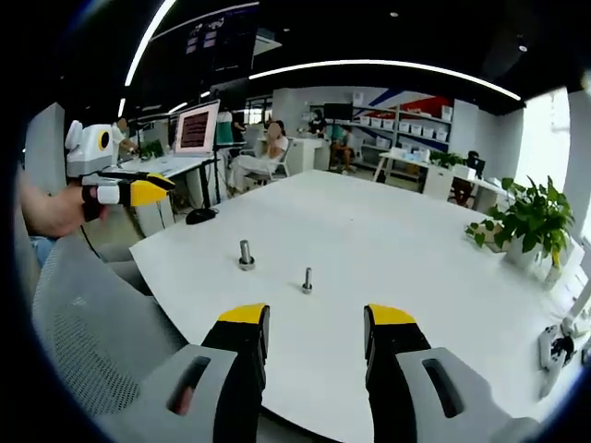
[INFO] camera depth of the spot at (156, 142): 206.0 centimetres
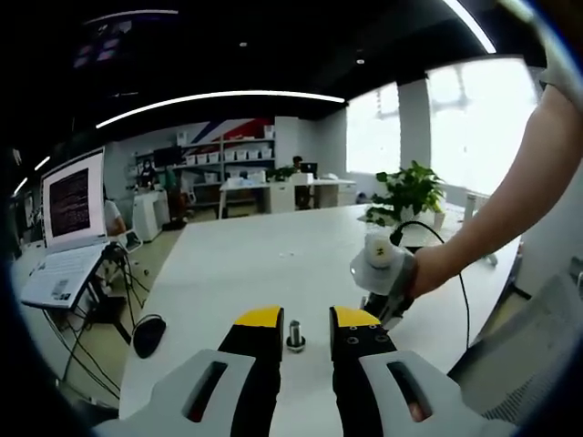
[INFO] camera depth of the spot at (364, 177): 378.1 centimetres
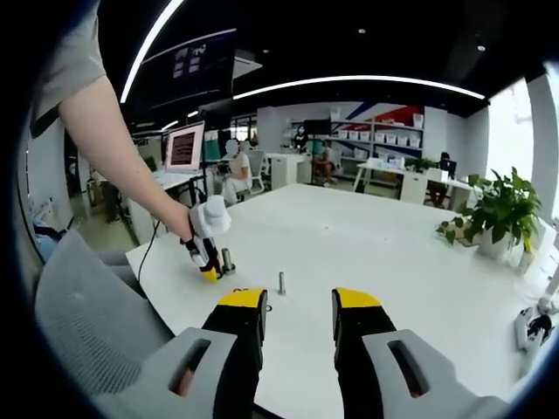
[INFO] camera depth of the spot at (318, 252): 52.7 centimetres
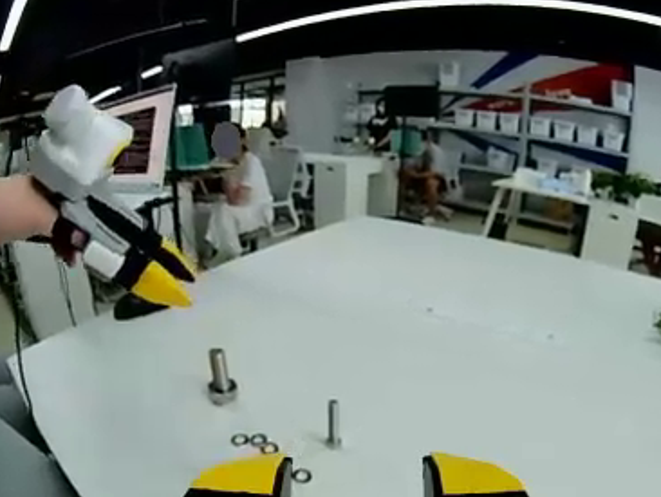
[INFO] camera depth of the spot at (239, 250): 243.4 centimetres
